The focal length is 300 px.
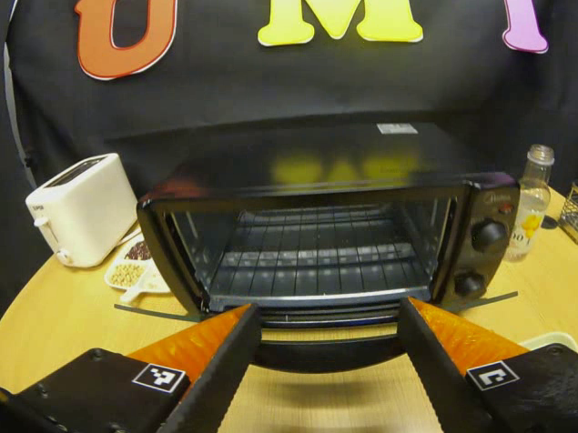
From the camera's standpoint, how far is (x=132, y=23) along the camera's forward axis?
40.8cm

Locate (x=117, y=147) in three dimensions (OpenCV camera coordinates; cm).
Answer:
(-37.9, -15.4, 53.9)

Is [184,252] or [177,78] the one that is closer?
[184,252]

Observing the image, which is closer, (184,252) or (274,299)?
(184,252)

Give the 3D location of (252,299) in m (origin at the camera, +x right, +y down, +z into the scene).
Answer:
(-0.039, 0.098, 0.289)

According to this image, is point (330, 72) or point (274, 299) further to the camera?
point (330, 72)

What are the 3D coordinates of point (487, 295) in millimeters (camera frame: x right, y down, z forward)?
(232, 117, 280)

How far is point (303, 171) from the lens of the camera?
23.0 cm

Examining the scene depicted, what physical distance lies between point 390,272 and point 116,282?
1.186 feet

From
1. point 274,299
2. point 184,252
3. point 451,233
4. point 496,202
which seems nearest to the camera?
point 496,202

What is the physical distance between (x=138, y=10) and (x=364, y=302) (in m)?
0.703

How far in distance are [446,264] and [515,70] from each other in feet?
1.884

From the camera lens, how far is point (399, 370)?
9.00 inches

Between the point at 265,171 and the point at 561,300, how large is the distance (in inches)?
15.43

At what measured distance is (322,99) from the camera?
49.9 centimetres

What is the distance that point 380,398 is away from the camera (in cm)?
20.6

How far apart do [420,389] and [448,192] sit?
207mm

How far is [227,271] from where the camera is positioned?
32.2 cm

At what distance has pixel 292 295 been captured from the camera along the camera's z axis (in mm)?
288

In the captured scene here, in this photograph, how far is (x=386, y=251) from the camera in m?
0.320

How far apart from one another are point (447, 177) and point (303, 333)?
8.97 inches

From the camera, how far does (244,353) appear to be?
0.127 metres

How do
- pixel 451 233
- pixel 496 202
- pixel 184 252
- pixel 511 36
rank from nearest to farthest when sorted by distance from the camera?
pixel 496 202 < pixel 451 233 < pixel 184 252 < pixel 511 36
